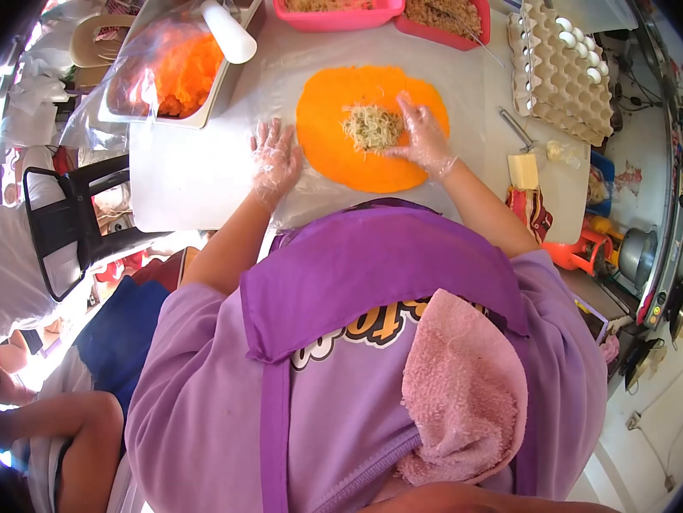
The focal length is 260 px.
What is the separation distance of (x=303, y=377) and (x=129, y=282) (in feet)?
2.118

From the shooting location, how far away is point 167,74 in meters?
0.261

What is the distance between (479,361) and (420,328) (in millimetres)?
44

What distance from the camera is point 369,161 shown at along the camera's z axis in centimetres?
46.7

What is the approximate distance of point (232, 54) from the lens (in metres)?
0.217

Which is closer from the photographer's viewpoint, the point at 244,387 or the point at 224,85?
the point at 244,387

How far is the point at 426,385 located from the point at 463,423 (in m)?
0.025

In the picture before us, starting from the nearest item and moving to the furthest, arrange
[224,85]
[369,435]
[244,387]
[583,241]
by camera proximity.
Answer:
[369,435] < [244,387] < [224,85] < [583,241]

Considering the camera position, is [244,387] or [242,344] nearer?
[244,387]

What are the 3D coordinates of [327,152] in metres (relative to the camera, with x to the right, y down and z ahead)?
(-0.027, -0.193, 0.462)

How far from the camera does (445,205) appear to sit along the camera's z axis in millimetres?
495

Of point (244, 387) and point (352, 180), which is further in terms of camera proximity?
point (352, 180)

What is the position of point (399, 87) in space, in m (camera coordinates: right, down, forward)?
(0.110, -0.327, 0.421)

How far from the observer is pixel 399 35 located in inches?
15.07

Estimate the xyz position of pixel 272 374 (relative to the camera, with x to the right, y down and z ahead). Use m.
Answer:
(-0.043, 0.072, 0.145)

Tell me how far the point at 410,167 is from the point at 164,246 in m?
1.331

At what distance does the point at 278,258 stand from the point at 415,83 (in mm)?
445

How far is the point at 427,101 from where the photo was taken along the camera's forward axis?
1.406 ft

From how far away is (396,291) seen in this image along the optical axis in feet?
0.475

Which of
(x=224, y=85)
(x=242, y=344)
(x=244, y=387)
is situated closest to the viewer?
(x=244, y=387)

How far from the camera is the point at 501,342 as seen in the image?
11.7 centimetres

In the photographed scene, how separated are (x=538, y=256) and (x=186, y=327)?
432 mm

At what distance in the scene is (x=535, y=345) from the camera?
5.83 inches
